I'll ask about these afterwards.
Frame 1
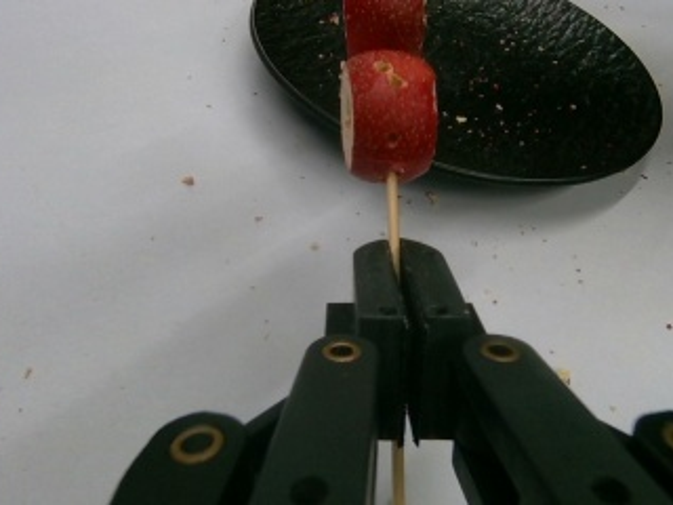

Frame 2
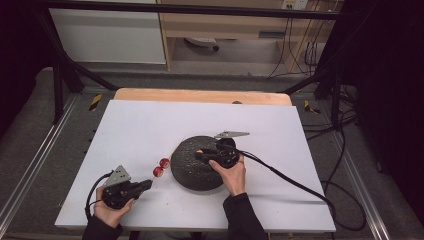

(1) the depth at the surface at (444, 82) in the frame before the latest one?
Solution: 9 in
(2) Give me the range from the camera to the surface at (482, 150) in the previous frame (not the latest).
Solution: 8 in
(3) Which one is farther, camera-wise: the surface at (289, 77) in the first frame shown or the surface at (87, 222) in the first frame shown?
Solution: The surface at (289, 77) in the first frame shown
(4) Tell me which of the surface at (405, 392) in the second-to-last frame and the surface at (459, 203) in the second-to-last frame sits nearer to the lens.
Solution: The surface at (405, 392) in the second-to-last frame
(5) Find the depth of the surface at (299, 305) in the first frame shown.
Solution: 6 in
